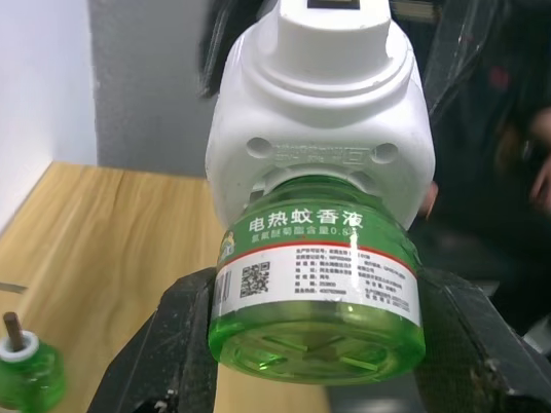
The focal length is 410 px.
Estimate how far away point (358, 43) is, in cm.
7.4
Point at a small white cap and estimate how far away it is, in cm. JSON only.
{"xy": [32, 343], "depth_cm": 24.5}
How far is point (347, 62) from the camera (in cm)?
7.6
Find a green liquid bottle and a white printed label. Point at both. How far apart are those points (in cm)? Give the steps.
Green liquid bottle: at (317, 298), depth ~ 6.6 cm
White printed label: at (313, 271), depth ~ 6.8 cm
Gap in the image plane ~ 0.4 cm
Depth gap = 6.8 - 6.6 = 0.2 cm
Distance = sqrt(gap in the image plane**2 + depth gap**2) = sqrt(0.4**2 + 0.2**2) = 0.4 cm
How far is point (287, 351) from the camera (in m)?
0.076
